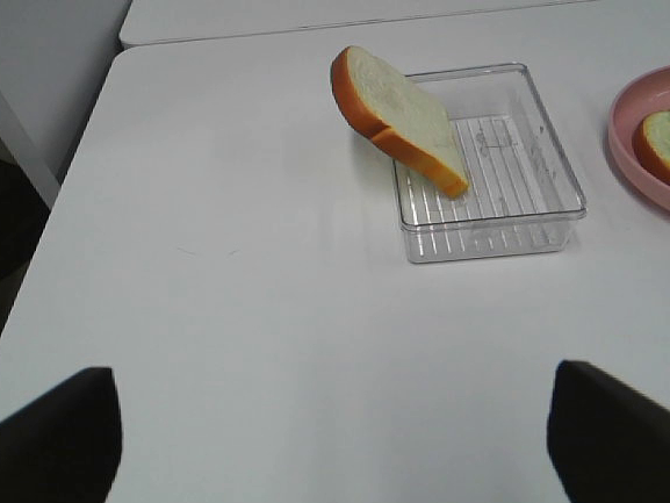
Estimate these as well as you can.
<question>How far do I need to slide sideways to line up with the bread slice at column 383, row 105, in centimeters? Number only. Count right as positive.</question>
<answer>4.4</answer>
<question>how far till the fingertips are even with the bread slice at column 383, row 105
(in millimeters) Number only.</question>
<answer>352</answer>
